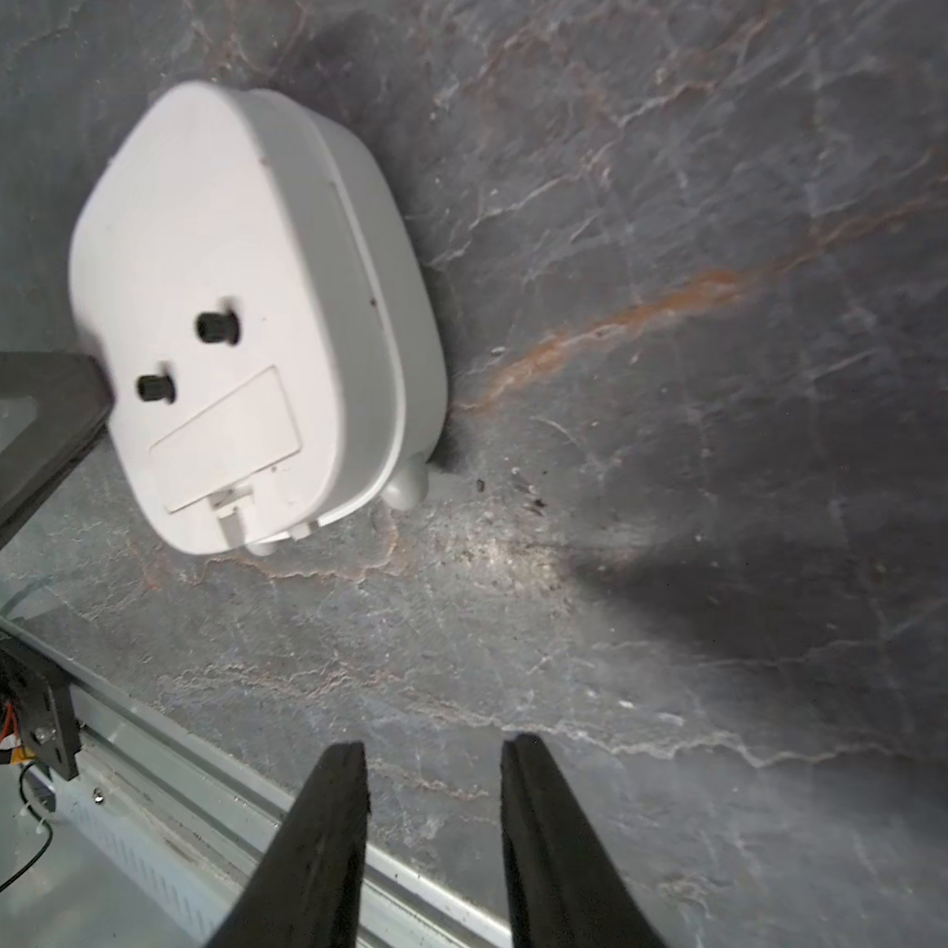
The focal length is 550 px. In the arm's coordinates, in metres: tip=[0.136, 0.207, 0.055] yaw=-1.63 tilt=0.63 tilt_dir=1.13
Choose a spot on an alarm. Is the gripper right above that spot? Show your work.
Alarm: at (255, 322)
Going straight down, the gripper lands at: (551, 651)
Offset right in the image ~ -0.054 m
Offset up in the image ~ 0.073 m
Image right, in the arm's axes = (cos(yaw), sin(yaw)) = (cos(-1.63), sin(-1.63)) = (-0.059, -0.998)
Image up, in the arm's axes = (-sin(yaw), cos(yaw)) = (0.998, -0.059)
Move = offset right * image right + offset up * image up = -0.054 * (-0.059, -0.998) + 0.073 * (0.998, -0.059) = (0.076, 0.050) m
New position = tip + move = (0.136, 0.207) + (0.076, 0.050) = (0.212, 0.257) m
Length of the move = sqrt(0.076**2 + 0.050**2) = 0.091 m
Lined up (within 0.02 m)? 0.091 >= 0.02, so no
